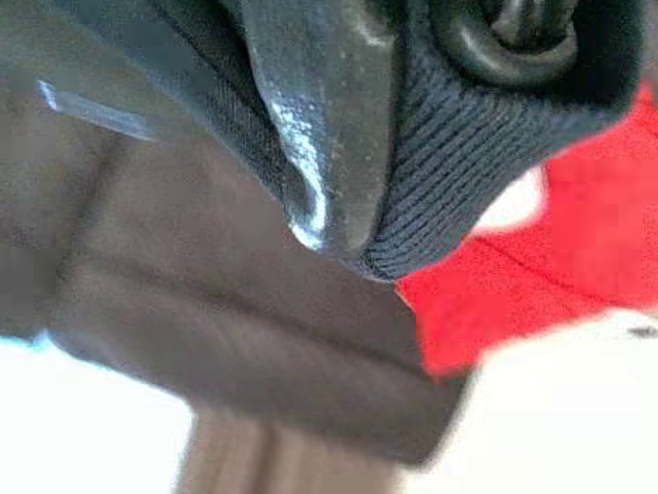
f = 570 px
Q: Compared with the dark garment at [485, 147], is the point at [321, 346] closer to the camera?
A: Nope
Q: What's the z-distance of the point at [407, 251] from the camera?
A: 81mm
Q: The point at [307, 317] or the point at [332, 241]: which one is farther away from the camera?
A: The point at [307, 317]
Q: What's the depth to the point at [464, 211]?
A: 70mm
Q: How far back from the lens is the point at [574, 58]?
A: 60mm
Q: Please compute the straight-line distance between the point at [332, 241] and the dark garment at [485, 147].
A: 28mm
Q: Depth estimate for the point at [370, 211], please.
A: 73mm
